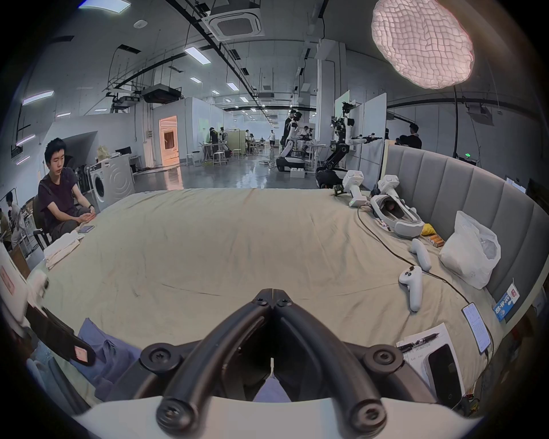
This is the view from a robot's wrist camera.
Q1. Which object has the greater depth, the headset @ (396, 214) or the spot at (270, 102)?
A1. the spot at (270, 102)

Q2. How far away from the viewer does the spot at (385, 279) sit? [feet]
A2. about 1.1 ft

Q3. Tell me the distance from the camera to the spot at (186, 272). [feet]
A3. about 1.2 ft

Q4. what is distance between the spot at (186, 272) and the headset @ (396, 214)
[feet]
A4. about 2.8 ft

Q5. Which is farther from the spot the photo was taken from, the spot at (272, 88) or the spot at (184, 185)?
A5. the spot at (272, 88)

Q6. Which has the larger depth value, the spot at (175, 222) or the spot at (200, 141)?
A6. the spot at (200, 141)

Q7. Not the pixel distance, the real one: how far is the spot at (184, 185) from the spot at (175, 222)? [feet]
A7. about 10.3 ft

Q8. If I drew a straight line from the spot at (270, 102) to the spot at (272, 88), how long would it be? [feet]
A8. about 2.3 ft

